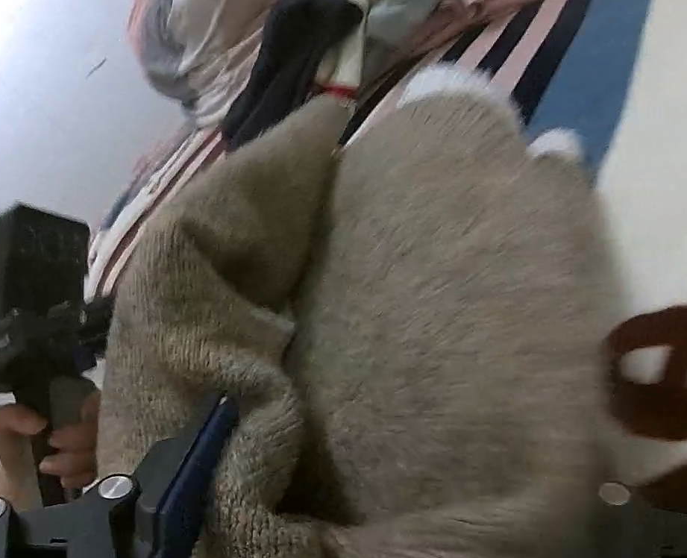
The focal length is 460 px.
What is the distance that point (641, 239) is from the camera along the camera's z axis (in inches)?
6.61

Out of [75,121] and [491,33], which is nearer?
[491,33]

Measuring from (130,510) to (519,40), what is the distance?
0.435 m

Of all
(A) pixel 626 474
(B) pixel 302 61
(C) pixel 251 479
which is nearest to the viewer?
(C) pixel 251 479

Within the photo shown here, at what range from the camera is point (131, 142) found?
7.327ft

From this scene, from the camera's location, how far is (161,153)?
3.837 ft

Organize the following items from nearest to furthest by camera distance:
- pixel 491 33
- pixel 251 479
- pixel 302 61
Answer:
pixel 251 479, pixel 491 33, pixel 302 61

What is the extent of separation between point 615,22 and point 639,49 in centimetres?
6.2

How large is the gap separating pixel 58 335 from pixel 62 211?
2.315 metres

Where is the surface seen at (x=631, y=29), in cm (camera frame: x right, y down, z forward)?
(21.8, -19.2, 26.1)

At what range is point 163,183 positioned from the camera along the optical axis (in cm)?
88.7

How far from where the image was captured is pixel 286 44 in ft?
1.515

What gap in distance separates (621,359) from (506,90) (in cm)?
24.3

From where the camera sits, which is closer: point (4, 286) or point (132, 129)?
point (4, 286)

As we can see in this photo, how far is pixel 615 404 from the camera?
5.38 inches

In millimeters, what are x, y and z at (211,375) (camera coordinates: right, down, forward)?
(-33, 24, 108)

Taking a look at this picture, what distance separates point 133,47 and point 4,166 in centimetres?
141.5

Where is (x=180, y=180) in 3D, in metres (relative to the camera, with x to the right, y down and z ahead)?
(-0.301, -0.179, 0.793)

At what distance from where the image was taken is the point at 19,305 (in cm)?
22.7

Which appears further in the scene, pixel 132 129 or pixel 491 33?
pixel 132 129

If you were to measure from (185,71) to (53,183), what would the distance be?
159.0 centimetres

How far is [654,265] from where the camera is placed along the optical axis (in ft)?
0.515

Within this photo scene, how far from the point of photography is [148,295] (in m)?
0.113
